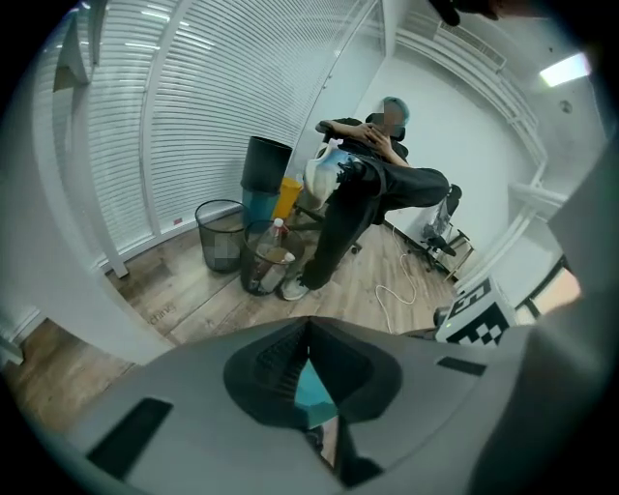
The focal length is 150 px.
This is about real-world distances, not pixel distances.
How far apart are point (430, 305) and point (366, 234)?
1023 millimetres

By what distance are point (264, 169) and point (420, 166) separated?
2.193 metres

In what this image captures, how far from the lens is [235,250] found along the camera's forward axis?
22.22 inches

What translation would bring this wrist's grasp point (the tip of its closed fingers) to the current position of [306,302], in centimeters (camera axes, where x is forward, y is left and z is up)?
(57.3, 2.0, -21.8)

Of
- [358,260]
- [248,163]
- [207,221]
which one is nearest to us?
[248,163]

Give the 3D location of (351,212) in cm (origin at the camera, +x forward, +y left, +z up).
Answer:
(44.9, -13.8, 11.0)

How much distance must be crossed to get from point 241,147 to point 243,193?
284 millimetres

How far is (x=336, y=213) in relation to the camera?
0.478m

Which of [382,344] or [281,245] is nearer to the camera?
[382,344]

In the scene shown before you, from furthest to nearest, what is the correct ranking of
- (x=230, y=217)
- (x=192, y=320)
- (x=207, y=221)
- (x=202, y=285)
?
1. (x=230, y=217)
2. (x=207, y=221)
3. (x=202, y=285)
4. (x=192, y=320)

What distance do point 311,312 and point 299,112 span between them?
4.326 feet

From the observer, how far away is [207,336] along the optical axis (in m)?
0.403

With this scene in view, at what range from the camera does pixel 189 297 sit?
1.524 ft

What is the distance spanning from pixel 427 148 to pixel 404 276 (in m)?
1.824

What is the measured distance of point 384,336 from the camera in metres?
0.064

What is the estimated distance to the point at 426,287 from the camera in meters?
1.343

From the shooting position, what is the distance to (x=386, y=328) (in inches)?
29.27

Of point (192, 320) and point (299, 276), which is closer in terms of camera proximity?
point (192, 320)

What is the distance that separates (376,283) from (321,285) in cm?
58.7

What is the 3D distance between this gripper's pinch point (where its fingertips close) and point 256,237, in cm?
54.5

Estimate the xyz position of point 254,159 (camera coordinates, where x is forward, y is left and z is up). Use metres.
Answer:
(0.586, 0.245, 0.401)

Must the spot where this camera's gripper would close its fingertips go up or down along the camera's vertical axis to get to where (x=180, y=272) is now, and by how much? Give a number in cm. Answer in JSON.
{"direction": "down", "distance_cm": 5.9}

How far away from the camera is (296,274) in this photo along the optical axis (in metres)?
0.697

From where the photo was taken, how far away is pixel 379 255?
54.17 inches

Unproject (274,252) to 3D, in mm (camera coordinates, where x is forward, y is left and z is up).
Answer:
(558, 134, -24)

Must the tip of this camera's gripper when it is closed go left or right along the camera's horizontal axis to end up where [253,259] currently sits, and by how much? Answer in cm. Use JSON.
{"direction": "left", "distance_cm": 20.1}

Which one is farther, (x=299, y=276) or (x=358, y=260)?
(x=358, y=260)
